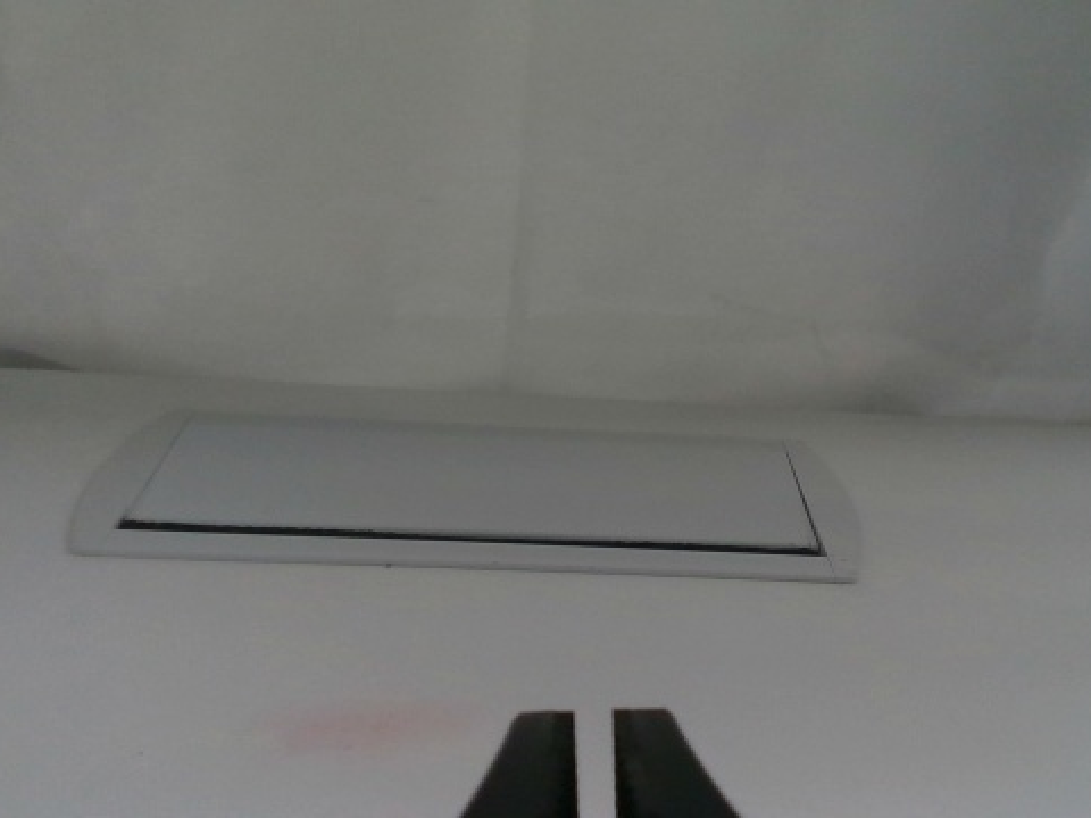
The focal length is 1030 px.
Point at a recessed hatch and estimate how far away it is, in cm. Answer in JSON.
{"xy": [280, 489], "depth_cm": 46.2}
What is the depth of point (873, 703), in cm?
37.6
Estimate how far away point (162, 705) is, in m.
0.345
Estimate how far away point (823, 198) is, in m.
0.521
